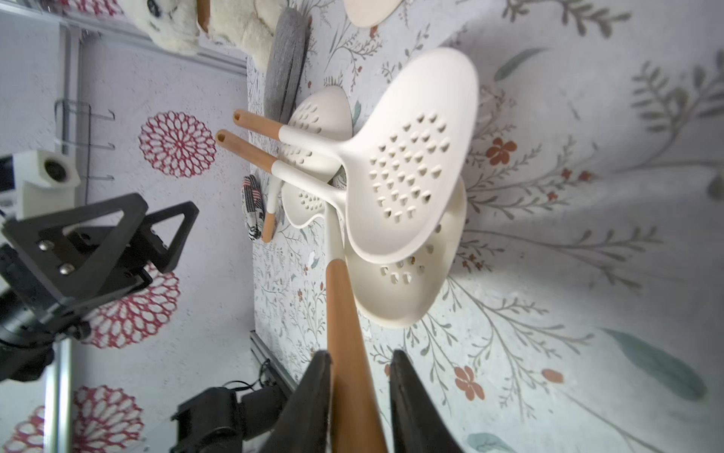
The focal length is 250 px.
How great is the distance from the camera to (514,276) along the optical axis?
0.128 metres

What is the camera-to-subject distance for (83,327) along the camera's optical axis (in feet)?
0.793

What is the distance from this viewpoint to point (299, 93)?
1.220ft

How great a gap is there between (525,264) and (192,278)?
0.768 m

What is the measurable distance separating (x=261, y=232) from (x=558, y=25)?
532 mm

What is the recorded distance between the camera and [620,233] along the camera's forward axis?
9.6cm

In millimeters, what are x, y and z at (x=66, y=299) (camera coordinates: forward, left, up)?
(180, 208, -52)

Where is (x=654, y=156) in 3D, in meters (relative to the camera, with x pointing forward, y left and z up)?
(0.089, -0.104, 0.021)

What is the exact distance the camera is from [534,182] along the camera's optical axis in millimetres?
119

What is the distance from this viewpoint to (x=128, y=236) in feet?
0.648

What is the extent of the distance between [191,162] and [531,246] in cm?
81.0

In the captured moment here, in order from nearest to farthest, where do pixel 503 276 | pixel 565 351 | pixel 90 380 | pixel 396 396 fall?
pixel 396 396, pixel 565 351, pixel 503 276, pixel 90 380

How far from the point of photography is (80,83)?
1.901 ft

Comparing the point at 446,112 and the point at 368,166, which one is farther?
the point at 368,166

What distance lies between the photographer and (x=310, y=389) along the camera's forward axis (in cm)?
7.3

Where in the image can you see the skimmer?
(342, 334)

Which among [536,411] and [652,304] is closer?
[652,304]

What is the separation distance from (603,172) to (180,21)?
49.2 centimetres
